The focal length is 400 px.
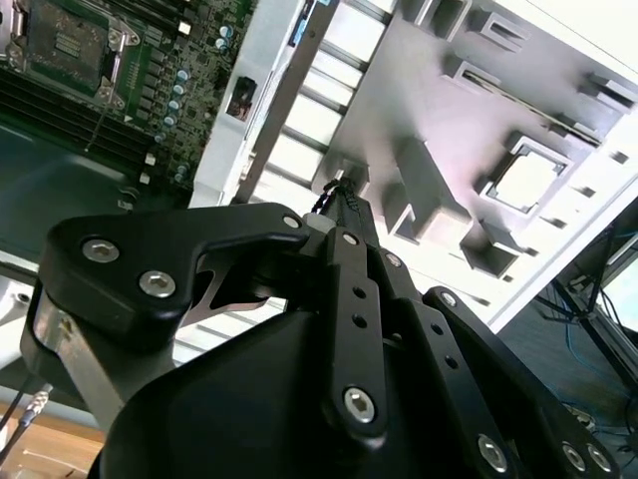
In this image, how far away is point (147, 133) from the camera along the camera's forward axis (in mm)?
347

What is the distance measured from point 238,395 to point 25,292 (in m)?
0.483

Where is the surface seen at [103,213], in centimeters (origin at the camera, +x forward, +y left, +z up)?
(32.0, 17.5, 1.9)

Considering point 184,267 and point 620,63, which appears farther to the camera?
point 620,63

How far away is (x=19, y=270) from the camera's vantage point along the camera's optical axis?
243 mm

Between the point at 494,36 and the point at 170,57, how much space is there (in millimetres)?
251

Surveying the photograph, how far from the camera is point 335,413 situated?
62 millimetres

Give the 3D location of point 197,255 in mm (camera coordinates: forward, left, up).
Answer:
(88, 27, -4)

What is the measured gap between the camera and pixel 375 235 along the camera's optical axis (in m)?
0.148

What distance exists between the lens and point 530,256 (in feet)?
1.400

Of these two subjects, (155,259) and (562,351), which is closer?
(155,259)

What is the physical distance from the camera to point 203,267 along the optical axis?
0.094m

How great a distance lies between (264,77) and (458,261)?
0.327 metres

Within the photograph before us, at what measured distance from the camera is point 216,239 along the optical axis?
9.4 cm

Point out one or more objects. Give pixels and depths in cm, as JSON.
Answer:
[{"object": "cpu", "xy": [526, 179], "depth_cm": 35.6}]

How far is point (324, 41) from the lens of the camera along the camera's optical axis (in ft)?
1.059

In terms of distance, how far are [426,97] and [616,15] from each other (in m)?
0.152

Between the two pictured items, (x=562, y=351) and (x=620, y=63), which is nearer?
(x=620, y=63)
